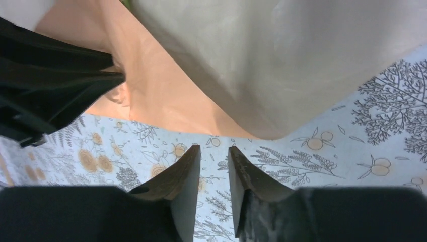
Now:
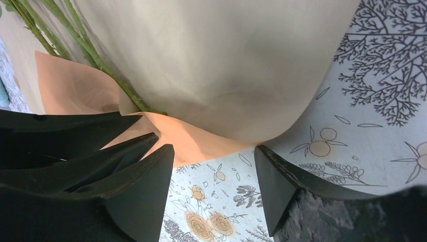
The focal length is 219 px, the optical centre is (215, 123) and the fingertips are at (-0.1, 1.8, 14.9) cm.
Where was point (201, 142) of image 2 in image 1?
[216, 117]
